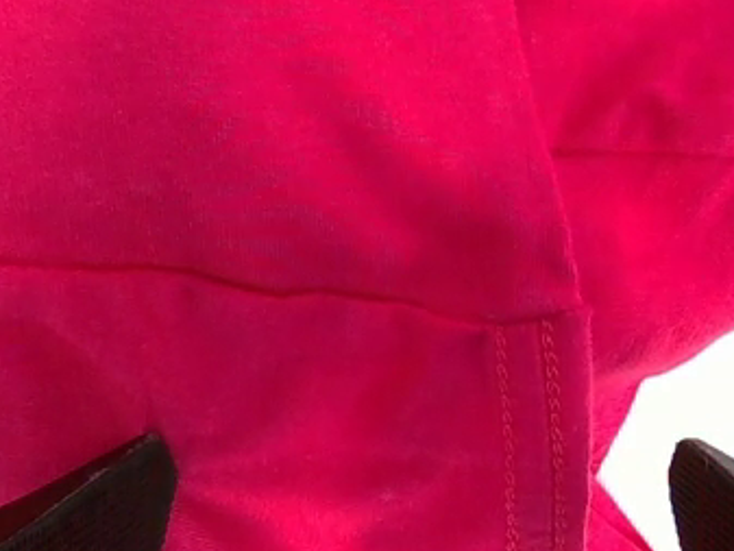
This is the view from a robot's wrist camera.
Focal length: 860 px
The estimated depth of the point at column 312, row 530 from the camera is 148 mm.
Measured from the camera, the point at column 525, row 170 is 138 mm away.
The distance from the camera to the point at column 35, row 497 is 111 mm.
In camera coordinates, the point at column 59, row 96 has a depth of 128 mm.
The point at column 96, row 216 is at a depth of 134 mm.
The segment joining the point at column 59, row 96 and the point at column 525, row 170 has a length of 71 mm.
